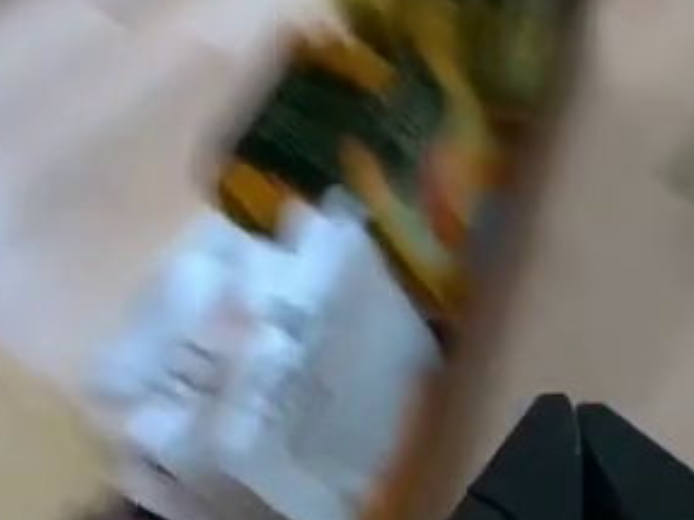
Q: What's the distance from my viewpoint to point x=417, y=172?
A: 23.1 cm
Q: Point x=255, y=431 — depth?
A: 18.4 cm
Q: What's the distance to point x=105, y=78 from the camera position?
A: 37.4 cm
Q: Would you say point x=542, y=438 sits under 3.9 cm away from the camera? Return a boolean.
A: false
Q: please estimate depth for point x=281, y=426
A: 18.5 cm
